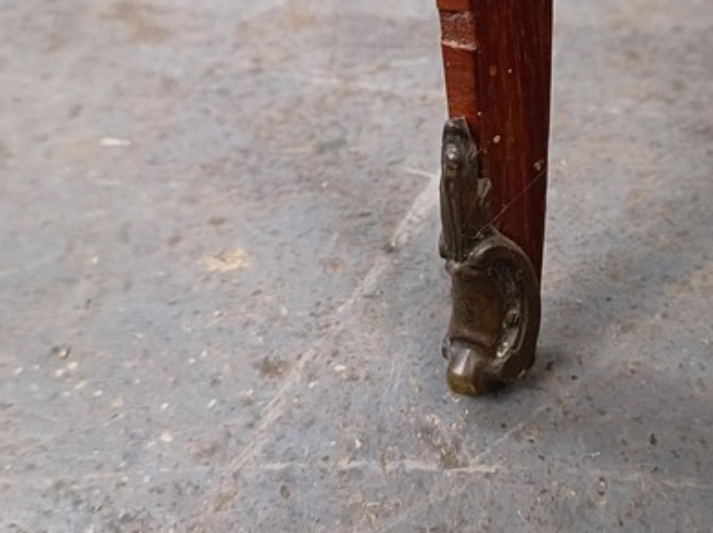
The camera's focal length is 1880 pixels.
Q: Depth-wise, how much farther is pixel x=576, y=108 than pixel x=109, y=405, in metres? Round it.
A: Approx. 0.14 metres.
Q: Which is at a greater distance from the camera, pixel x=11, y=281 or the ornate metal foot cap located at x=481, y=277?
A: Pixel x=11, y=281.
Q: At what distance from the camera does pixel x=611, y=279 appear, in metres? Round it.
A: Approx. 0.60 metres.
